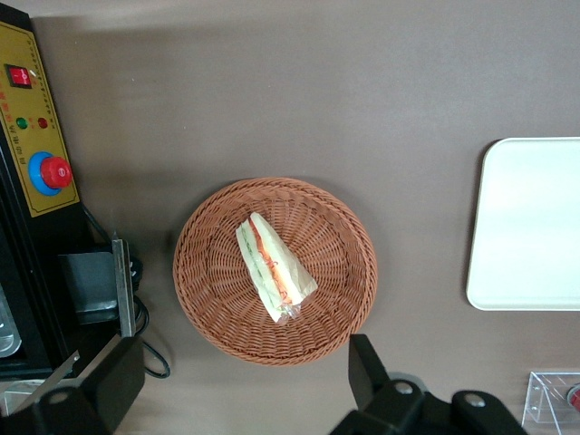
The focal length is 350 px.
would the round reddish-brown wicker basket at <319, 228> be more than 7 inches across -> Yes
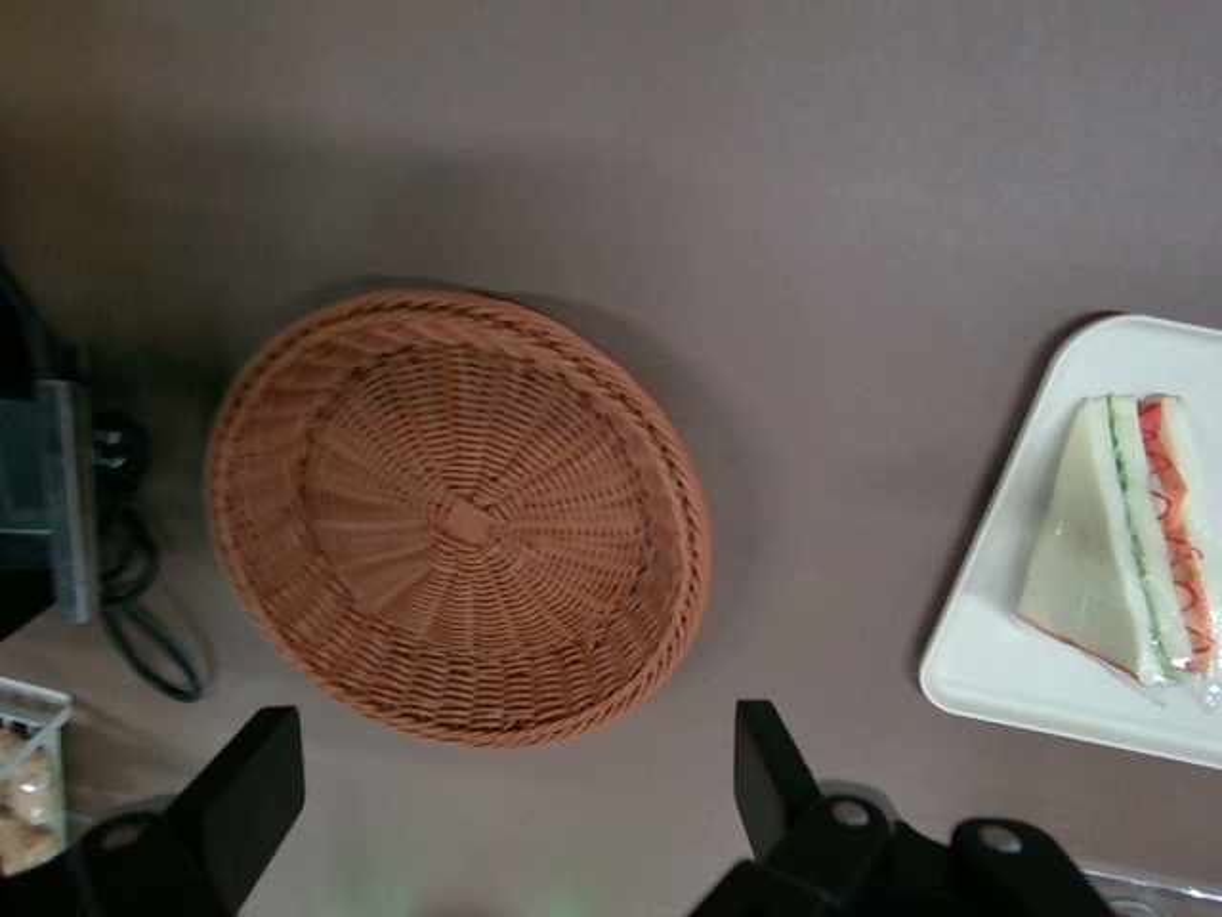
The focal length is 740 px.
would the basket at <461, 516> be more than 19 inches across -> No
